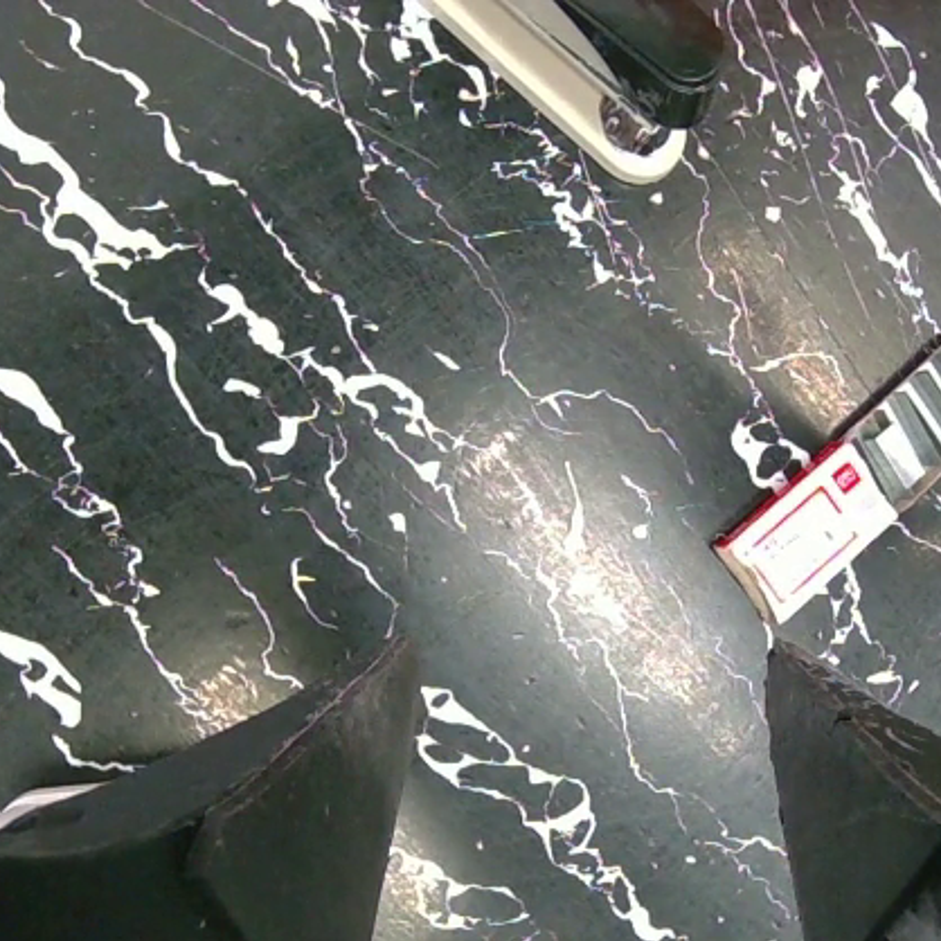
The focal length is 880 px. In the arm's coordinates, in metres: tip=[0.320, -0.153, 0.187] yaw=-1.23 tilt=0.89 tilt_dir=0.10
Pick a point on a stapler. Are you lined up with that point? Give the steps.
Stapler: pixel (622, 73)
Going straight down, the gripper lands at: (451, 596)
Gap right in the picture: about 0.045 m
Gap up in the picture: about 0.171 m
Picture right, in the arm's axes = (cos(yaw), sin(yaw)) = (cos(-1.23), sin(-1.23)) = (0.334, -0.942)
Picture up, in the arm's axes = (-sin(yaw), cos(yaw)) = (0.942, 0.334)
Move = gap right * picture right + gap up * picture up = 0.045 * (0.334, -0.942) + 0.171 * (0.942, 0.334) = (0.176, 0.015) m
Goal = tip + move = (0.320, -0.153) + (0.176, 0.015) = (0.496, -0.138) m
Length of the move = sqrt(0.176^2 + 0.015^2) = 0.177 m
Lined up (within 0.02 m)? 0.177 >= 0.02, so no
